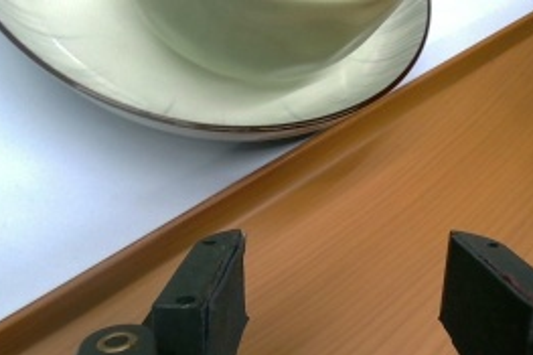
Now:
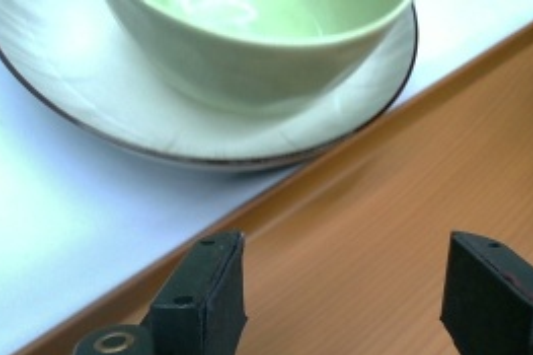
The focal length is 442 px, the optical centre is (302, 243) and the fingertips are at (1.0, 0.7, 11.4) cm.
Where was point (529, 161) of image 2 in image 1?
out of view
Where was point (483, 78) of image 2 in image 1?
[495, 61]
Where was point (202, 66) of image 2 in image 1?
[205, 23]
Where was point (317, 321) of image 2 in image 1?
[318, 305]
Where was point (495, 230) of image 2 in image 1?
[502, 218]
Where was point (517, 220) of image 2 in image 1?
[525, 208]
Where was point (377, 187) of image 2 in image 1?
[385, 167]
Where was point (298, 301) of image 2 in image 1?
[299, 282]
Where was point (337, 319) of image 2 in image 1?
[340, 304]
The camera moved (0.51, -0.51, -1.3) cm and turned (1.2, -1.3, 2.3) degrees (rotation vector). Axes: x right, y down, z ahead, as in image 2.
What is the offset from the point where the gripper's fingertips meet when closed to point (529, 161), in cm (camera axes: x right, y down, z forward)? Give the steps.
In image 1: out of view, so can't triangulate
Estimated depth: about 26.4 cm
Right of the camera: about 13.7 cm
Down from the camera: about -5.0 cm
Offset = (right, down, depth) - fingertips = (13.7, -5.0, 26.4) - (1.0, 0.7, 11.4) = (12.7, -5.7, 15.0) cm
Would closing now pinch that exact spot? no
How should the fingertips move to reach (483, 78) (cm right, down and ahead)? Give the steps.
In image 1: (495, 61)
Lens distortion: small
Without the rotation = (495, 61) rotated by (-1.2, 1.3, -2.3) degrees = (498, 62)
Disparity in y = 62 - 78 = -16 px
Pixels from centre = 62 - 243 = -181 px
Depth = (focal length * move down - pixels from centre * move ahead) / disparity = (442 * (-0.51) - (-181) * (-1.3)) / (-16) = (-225.42 - 235.3) / (-16) = -460.72 / (-16) = 28.8 cm
Right of the camera: about 11.9 cm
Down from the camera: about -10.9 cm
Offset = (right, down, depth) - fingertips = (11.9, -10.9, 28.8) - (1.0, 0.7, 11.4) = (10.9, -11.6, 17.4) cm
Would closing now pinch that exact spot? no
